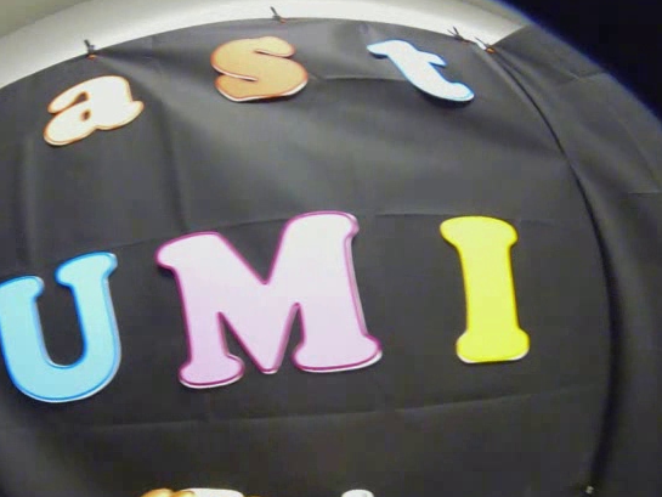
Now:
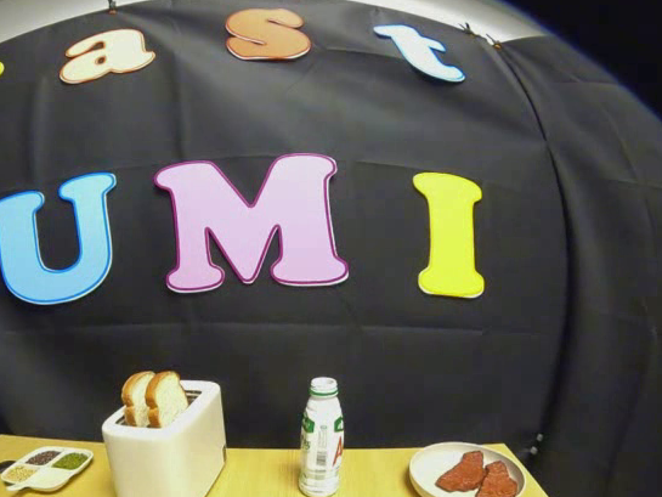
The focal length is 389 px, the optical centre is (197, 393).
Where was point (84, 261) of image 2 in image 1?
[90, 356]
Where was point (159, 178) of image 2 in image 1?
[162, 255]
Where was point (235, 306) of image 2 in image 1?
[256, 399]
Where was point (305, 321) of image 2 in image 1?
[334, 410]
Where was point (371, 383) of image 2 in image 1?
[408, 469]
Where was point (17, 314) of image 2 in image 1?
[27, 410]
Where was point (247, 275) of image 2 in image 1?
[267, 364]
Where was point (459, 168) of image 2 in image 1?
[488, 206]
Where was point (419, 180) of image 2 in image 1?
[447, 228]
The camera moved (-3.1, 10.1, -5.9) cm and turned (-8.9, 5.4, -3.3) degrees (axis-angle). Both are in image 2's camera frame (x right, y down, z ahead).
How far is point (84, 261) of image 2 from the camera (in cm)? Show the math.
Same point in image 1: (90, 356)
Lens distortion: too large to triangulate
Depth ≈ 75.2 cm
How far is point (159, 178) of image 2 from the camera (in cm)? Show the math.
Same point in image 1: (162, 255)
Lens distortion: too large to triangulate
Depth ≈ 67.9 cm
